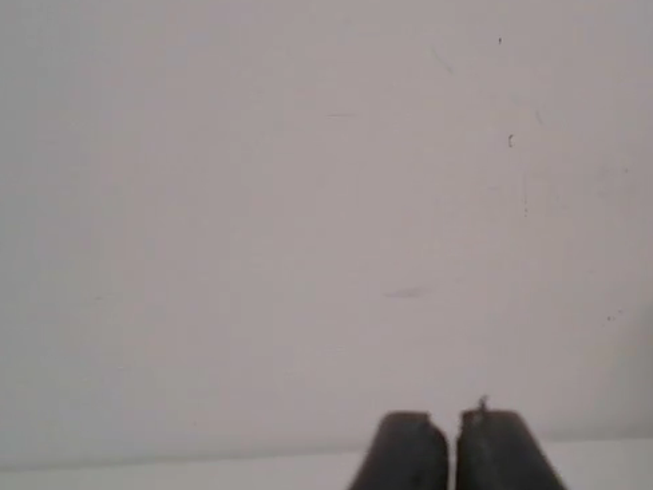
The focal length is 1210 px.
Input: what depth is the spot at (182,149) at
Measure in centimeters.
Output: 57.4 cm
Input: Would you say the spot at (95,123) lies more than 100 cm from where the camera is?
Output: Nope
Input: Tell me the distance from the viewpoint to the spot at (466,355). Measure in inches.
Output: 23.8 in
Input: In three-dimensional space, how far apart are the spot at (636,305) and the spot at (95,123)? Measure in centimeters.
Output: 27.5 cm
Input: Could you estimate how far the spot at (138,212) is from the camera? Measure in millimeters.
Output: 586 mm
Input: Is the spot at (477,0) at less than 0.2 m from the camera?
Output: Nope
